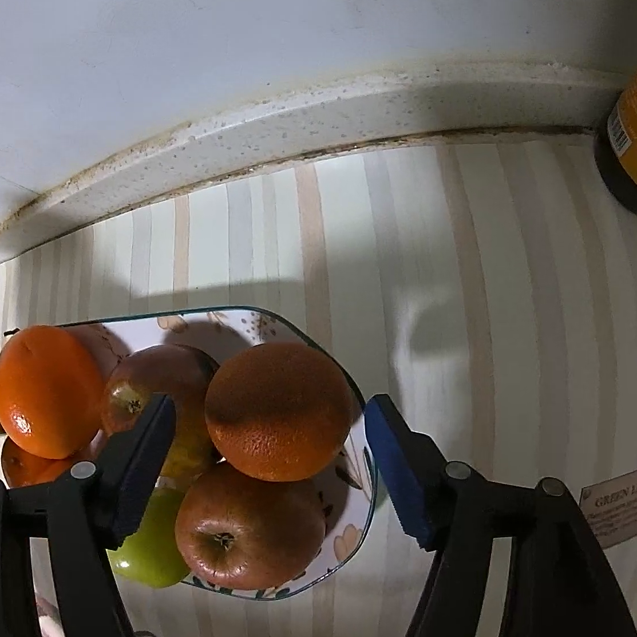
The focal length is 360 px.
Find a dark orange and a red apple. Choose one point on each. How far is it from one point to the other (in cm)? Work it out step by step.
Dark orange: at (280, 410), depth ≈ 10.9 cm
Red apple: at (249, 526), depth ≈ 10.9 cm
Offset in the image plane ≈ 4.7 cm
Depth offset = 10.9 - 10.9 = 0.0 cm
Total distance = √(offset in the image plane² + depth offset²) = √(4.7² + 0.0²) = 4.7 cm
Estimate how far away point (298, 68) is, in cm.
14.0
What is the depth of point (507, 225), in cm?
14.7
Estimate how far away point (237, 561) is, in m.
0.10
